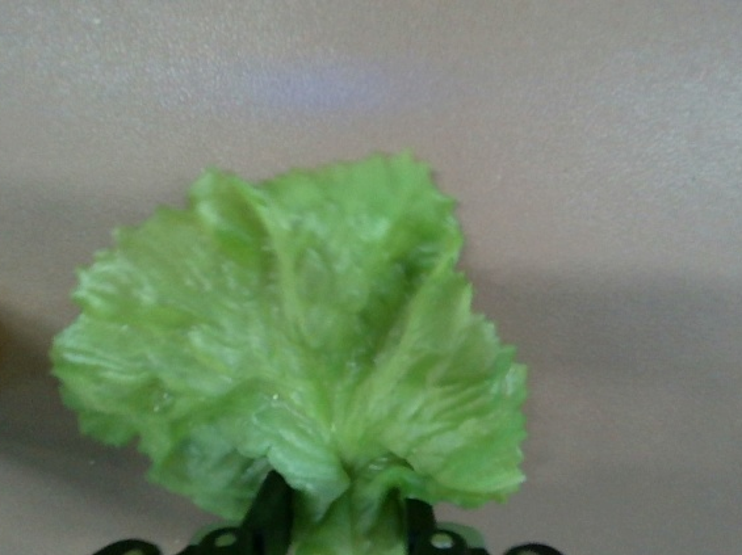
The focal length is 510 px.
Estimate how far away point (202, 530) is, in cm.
15.8
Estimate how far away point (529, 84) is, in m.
0.129
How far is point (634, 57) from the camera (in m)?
0.127
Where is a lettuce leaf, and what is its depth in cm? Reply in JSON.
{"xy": [281, 324], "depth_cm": 12.7}
